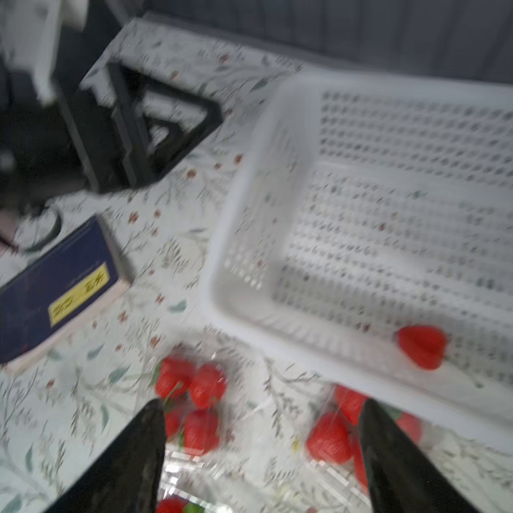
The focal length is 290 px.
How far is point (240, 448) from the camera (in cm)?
30.1
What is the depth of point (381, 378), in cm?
20.4
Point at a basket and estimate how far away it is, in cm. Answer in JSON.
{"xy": [244, 199], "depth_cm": 27.0}
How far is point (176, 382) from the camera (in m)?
0.300
